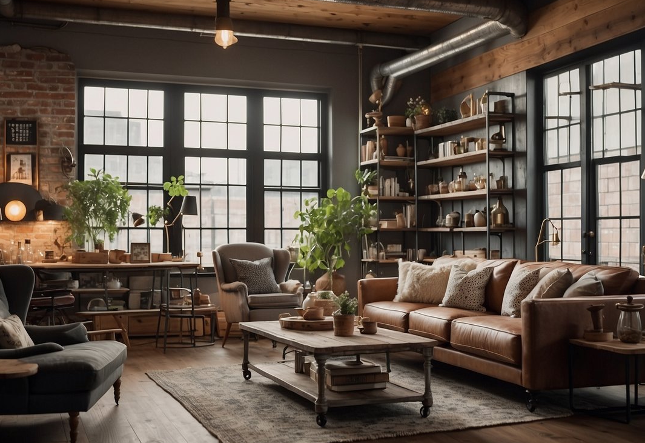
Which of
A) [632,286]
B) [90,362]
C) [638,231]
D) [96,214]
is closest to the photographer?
[90,362]

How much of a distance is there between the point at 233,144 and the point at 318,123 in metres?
1.17

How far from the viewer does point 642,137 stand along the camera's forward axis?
5997mm

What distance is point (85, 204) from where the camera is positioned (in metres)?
7.51

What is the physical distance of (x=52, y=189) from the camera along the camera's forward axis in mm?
7924

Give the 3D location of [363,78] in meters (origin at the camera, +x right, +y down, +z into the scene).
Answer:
(0.52, -1.82, 9.30)

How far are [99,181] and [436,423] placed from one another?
15.4 feet

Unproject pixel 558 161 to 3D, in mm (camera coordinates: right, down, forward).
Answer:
(2247, -572, 7021)

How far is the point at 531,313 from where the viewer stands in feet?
14.8

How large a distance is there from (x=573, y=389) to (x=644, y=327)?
2.55 feet

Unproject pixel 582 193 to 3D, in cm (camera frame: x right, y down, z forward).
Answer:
(236, -26, 669)

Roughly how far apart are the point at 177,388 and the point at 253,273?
2.59 meters

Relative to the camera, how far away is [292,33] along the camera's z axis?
27.6ft

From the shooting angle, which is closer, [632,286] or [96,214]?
[632,286]

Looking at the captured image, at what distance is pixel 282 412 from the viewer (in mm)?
4492

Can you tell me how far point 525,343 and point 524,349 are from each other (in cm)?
5

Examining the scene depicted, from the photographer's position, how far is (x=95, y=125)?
8409 mm

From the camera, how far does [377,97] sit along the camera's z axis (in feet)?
29.5

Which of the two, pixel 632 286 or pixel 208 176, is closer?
pixel 632 286

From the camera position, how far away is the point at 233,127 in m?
8.97

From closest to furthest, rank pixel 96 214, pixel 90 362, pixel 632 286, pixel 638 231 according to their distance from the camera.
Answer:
pixel 90 362, pixel 632 286, pixel 638 231, pixel 96 214

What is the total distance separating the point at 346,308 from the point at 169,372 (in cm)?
189

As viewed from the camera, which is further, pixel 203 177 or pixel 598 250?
pixel 203 177
